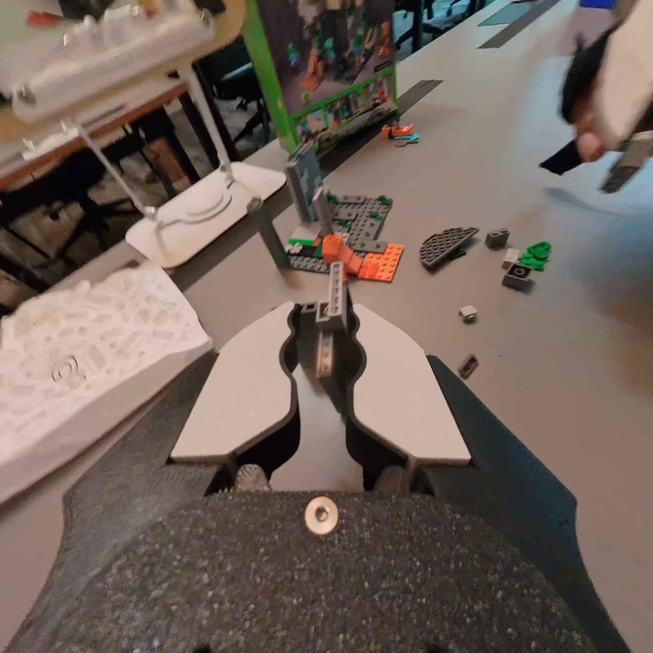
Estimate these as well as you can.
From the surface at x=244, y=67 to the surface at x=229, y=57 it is 11 cm.
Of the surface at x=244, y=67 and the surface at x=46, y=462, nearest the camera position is the surface at x=46, y=462.
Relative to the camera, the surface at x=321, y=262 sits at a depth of 29 cm.
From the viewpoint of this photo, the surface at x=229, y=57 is 175 cm away.
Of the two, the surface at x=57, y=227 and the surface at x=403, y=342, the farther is the surface at x=57, y=227.
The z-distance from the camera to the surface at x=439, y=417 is 7 cm.
